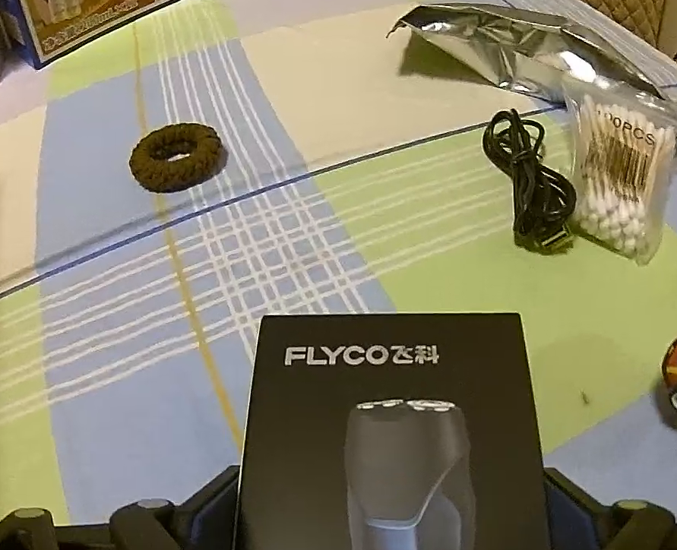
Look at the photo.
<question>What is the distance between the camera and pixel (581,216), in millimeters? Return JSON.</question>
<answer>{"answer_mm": 238}</answer>
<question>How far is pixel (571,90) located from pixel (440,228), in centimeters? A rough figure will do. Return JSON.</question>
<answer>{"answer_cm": 11}</answer>
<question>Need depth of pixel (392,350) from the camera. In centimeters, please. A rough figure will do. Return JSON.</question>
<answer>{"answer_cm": 15}</answer>
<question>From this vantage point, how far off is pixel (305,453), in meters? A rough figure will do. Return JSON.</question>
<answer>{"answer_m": 0.14}</answer>
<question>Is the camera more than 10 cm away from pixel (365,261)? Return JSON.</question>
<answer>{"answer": true}</answer>
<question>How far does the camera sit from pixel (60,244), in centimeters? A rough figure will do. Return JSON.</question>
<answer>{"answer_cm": 26}</answer>
